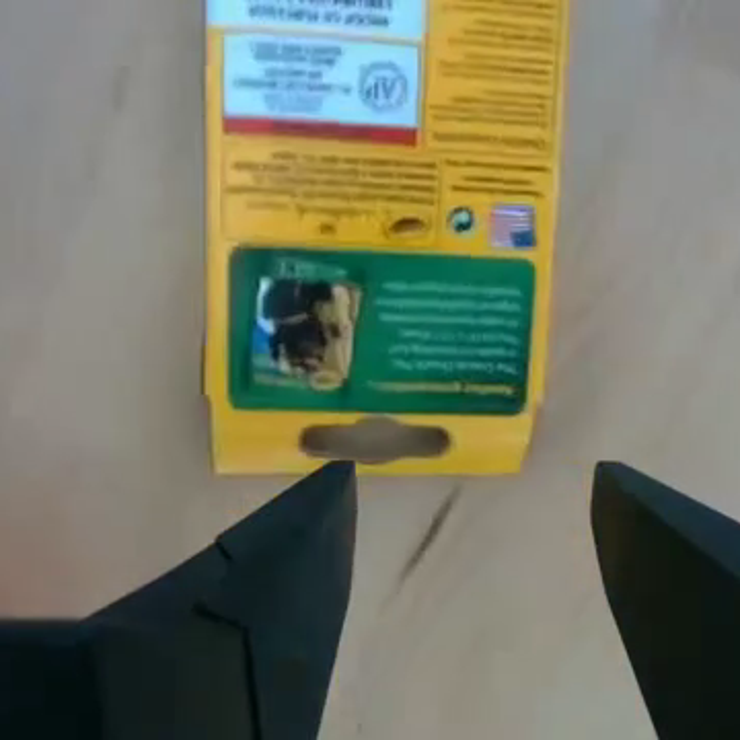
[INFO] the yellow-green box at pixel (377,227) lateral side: left
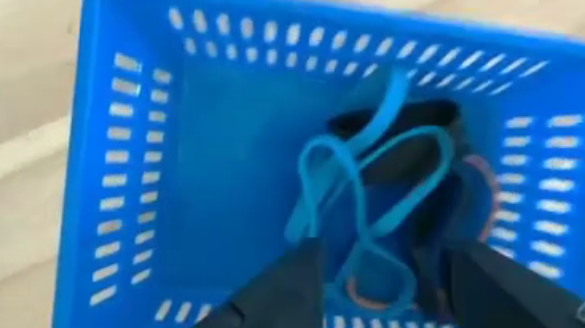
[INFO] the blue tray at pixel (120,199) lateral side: left
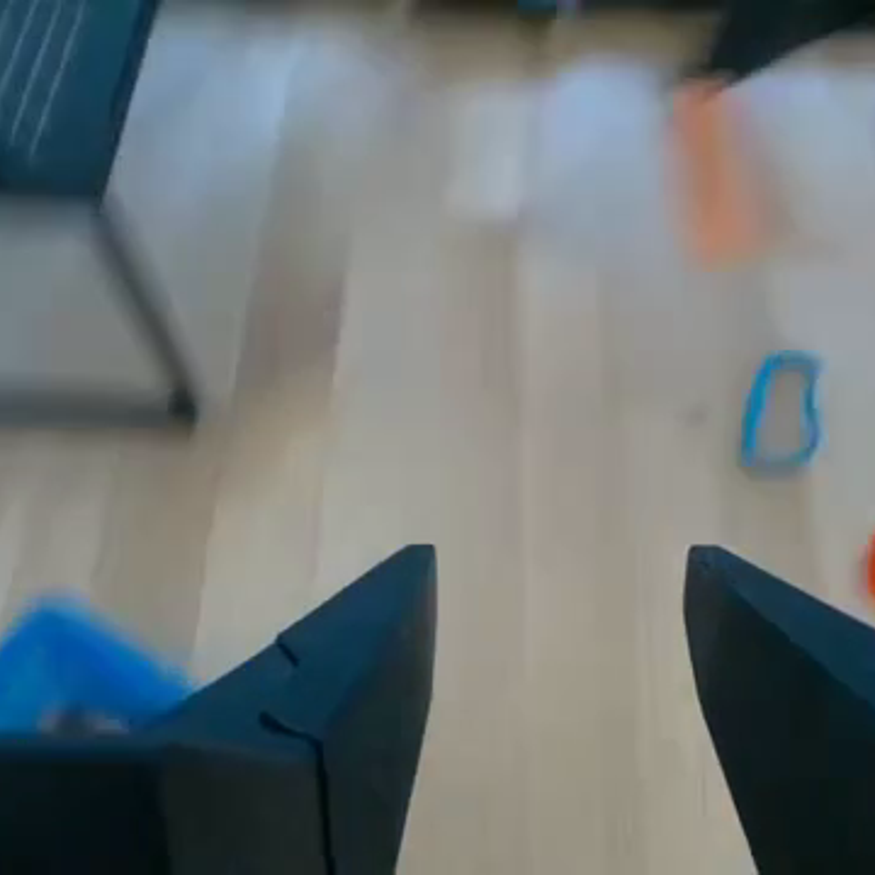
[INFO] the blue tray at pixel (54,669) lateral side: left
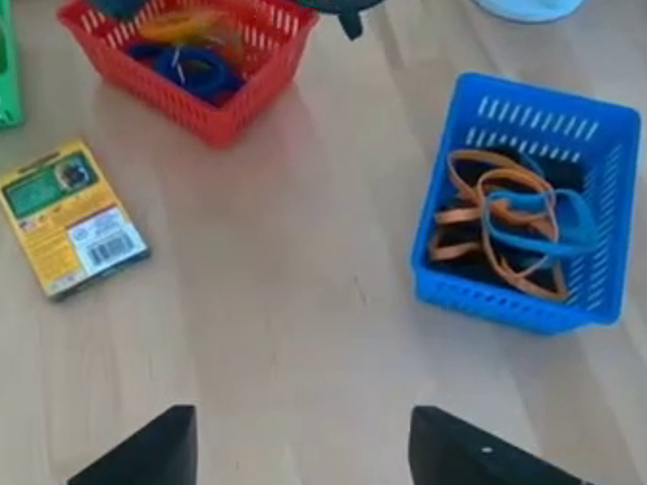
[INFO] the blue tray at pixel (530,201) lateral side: right
